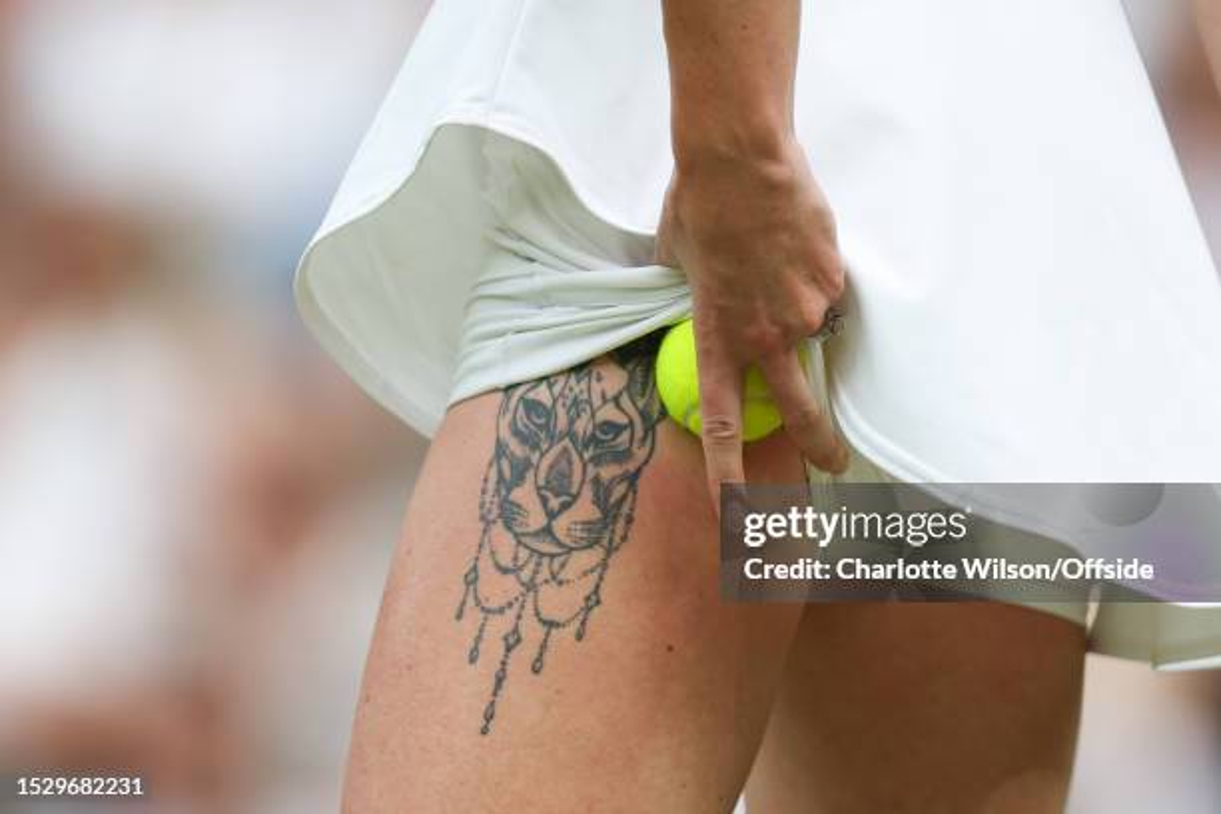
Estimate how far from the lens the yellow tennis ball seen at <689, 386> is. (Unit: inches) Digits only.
48.3
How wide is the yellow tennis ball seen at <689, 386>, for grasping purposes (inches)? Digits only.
2.6
